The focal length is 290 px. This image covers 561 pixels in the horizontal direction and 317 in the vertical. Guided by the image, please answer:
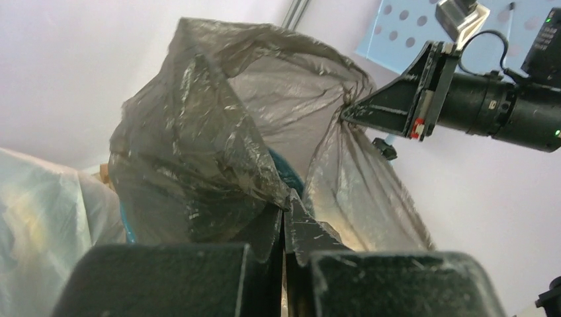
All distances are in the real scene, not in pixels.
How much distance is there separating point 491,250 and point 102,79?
3.049ft

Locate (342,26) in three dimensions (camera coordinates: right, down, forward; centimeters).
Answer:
(14.4, -33.4, 71.7)

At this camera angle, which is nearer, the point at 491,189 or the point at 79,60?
the point at 79,60

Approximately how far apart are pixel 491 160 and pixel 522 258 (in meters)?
0.254

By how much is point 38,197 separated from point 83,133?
0.265m

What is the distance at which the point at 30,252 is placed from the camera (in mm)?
293

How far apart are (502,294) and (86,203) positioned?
0.931m

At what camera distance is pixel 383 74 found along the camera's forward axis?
2.261 feet

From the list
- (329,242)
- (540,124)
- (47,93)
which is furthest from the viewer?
(47,93)

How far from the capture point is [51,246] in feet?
1.035

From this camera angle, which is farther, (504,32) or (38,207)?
(504,32)

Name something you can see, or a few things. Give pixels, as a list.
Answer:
- bag (198, 152)

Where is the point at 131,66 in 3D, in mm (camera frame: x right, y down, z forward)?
(-283, -170, 521)

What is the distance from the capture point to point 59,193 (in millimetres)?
343

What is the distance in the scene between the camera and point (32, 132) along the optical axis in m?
0.464

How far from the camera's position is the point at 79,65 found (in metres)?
0.447

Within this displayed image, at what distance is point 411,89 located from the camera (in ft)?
0.982

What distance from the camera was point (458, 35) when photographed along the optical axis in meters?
0.290
